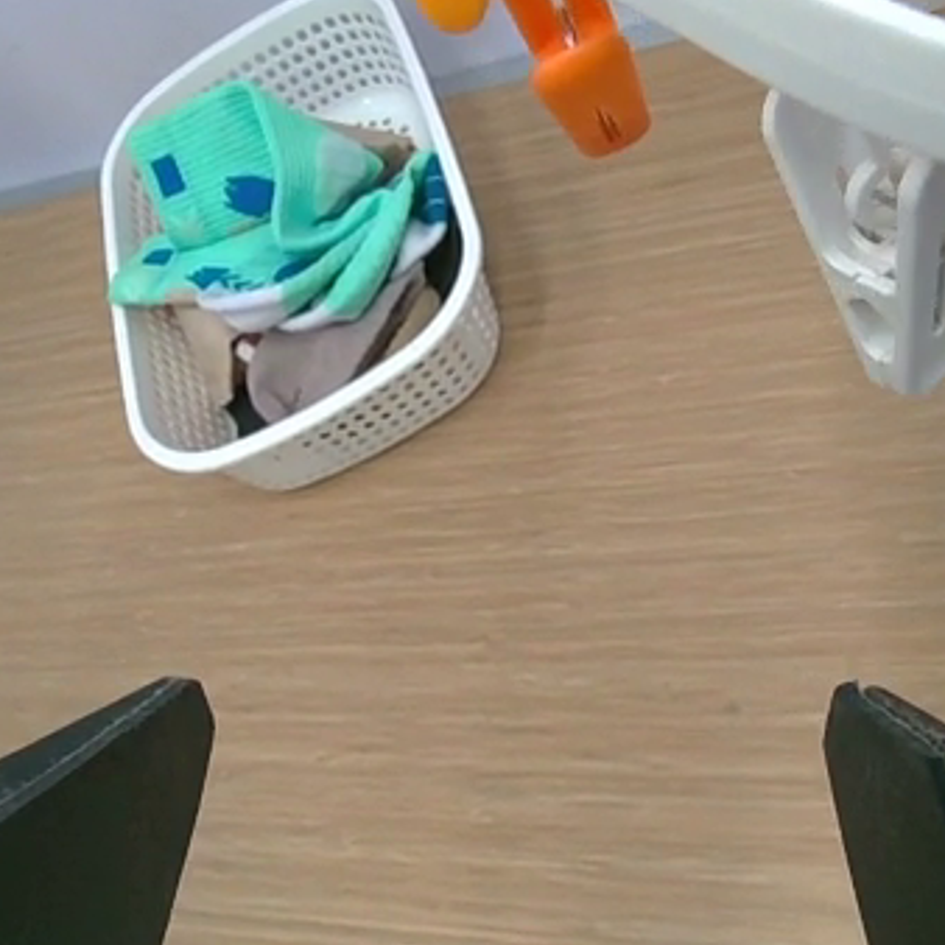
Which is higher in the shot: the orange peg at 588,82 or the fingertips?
the orange peg at 588,82
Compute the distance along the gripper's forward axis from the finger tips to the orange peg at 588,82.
106 mm
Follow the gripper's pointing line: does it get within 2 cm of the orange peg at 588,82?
no
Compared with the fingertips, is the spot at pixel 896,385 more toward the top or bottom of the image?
top
